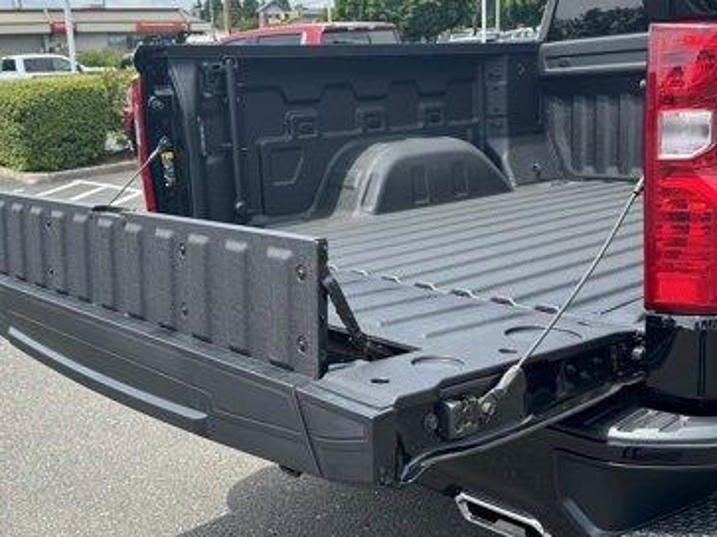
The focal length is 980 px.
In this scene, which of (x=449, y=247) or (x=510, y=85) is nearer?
(x=449, y=247)

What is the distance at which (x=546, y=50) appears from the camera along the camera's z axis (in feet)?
14.9

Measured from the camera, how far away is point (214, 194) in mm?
3651

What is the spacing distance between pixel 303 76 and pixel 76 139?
11.0 metres

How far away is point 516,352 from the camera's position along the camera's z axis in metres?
2.04

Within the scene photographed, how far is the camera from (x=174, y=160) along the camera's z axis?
3.54m

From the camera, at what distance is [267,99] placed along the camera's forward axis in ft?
12.2

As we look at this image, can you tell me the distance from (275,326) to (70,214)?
103 centimetres

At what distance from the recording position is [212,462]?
162 inches

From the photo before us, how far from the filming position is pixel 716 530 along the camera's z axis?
81.7 inches

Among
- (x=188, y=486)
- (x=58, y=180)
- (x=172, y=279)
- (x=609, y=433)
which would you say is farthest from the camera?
(x=58, y=180)

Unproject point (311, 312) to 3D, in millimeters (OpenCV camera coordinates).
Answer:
(-98, 92, 2035)

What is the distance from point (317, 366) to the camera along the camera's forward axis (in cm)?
202

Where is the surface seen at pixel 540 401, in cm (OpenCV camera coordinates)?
(37, 27, 201)

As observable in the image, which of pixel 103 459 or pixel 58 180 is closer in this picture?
pixel 103 459

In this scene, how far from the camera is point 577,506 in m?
2.04

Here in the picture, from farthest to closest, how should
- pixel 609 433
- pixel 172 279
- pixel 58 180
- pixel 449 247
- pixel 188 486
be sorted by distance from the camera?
pixel 58 180 > pixel 188 486 > pixel 449 247 > pixel 172 279 > pixel 609 433

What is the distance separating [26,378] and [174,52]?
2.66 meters

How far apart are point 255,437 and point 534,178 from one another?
2810 mm

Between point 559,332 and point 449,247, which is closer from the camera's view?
point 559,332

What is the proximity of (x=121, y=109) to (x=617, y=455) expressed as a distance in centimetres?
1343

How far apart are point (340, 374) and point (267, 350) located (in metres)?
0.22

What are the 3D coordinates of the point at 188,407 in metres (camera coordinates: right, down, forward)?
(-0.40, 0.33, 2.34)
